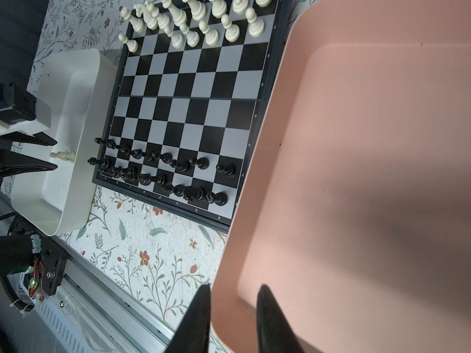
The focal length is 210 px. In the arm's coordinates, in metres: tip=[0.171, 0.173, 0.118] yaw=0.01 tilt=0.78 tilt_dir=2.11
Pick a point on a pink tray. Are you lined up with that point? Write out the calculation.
Pink tray: pixel (384, 226)
Where the gripper would land if lowered straight down: (285, 258)
Error right in the image ≈ 0.077 m
Error up in the image ≈ 0.026 m
Image right, in the arm's axes = (cos(yaw), sin(yaw)) = (cos(0.01), sin(0.01)) = (1.000, 0.010)
Image up, in the arm's axes = (-sin(yaw), cos(yaw)) = (-0.010, 1.000)
Move = error right · image right + error up · image up = 0.077 · (1.000, 0.010) + 0.026 · (-0.010, 1.000) = (0.077, 0.027) m
Target = tip + move = (0.171, 0.173) + (0.077, 0.027) = (0.248, 0.200) m
Distance to move = √(0.077² + 0.027²) = 0.082 m
Lined up (within 0.02 m)? 0.082 ≥ 0.02, so no
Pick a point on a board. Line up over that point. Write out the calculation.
Board: pixel (190, 96)
Where the gripper would land if lowered straight down: (285, 258)
Error right in the image ≈ -0.094 m
Error up in the image ≈ 0.164 m
Image right, in the arm's axes = (cos(yaw), sin(yaw)) = (cos(0.01), sin(0.01)) = (1.000, 0.010)
Image up, in the arm's axes = (-sin(yaw), cos(yaw)) = (-0.010, 1.000)
Move = error right · image right + error up · image up = -0.094 · (1.000, 0.010) + 0.164 · (-0.010, 1.000) = (-0.096, 0.163) m
Target = tip + move = (0.171, 0.173) + (-0.096, 0.163) = (0.075, 0.336) m
Distance to move = √((-0.096)² + 0.163²) = 0.189 m
Already lined up (within 0.02 m)? 0.189 ≥ 0.02, so no
